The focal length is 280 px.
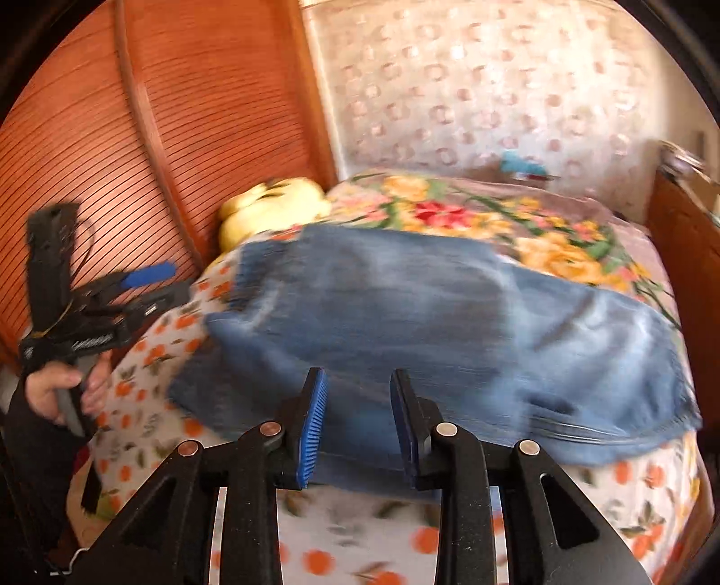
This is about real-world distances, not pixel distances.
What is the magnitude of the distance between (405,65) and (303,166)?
3.753 ft

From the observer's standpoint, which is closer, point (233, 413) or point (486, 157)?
point (233, 413)

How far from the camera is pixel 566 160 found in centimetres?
126.4

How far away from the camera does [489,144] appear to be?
4.976 ft

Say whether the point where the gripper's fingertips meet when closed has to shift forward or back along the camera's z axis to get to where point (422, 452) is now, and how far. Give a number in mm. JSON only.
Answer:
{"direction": "back", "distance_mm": 59}

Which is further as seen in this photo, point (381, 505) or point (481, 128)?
point (481, 128)

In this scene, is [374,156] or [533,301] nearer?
[533,301]

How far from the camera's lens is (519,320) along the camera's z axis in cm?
21.9

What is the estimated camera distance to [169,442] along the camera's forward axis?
0.201 m

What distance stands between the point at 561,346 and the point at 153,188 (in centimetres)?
101.8

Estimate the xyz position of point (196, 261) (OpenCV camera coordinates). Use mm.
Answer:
(-570, -163, 883)

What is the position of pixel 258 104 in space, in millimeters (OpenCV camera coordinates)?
(-398, -814, 876)

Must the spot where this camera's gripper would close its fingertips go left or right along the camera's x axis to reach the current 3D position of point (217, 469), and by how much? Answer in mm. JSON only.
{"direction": "left", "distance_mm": 39}

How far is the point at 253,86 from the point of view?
0.812 metres

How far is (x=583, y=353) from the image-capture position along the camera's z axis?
0.620ft

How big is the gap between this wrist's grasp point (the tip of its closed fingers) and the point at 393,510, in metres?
0.098

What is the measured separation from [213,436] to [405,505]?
0.541 ft

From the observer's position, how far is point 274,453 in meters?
0.070

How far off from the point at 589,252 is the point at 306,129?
1298mm

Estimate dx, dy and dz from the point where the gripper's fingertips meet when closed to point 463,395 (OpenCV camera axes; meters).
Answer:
(0.068, 0.021, 0.044)

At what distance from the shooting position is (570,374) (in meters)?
0.178

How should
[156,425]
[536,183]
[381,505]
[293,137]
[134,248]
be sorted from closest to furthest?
[381,505] < [156,425] < [134,248] < [293,137] < [536,183]

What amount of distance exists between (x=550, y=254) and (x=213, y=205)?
3.715 ft

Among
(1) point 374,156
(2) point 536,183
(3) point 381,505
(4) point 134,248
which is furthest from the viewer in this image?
(1) point 374,156

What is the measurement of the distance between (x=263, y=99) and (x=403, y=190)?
72.0 cm

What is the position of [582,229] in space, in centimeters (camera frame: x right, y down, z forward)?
(85.7, -29.7, 80.1)

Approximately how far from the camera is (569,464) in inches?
5.31
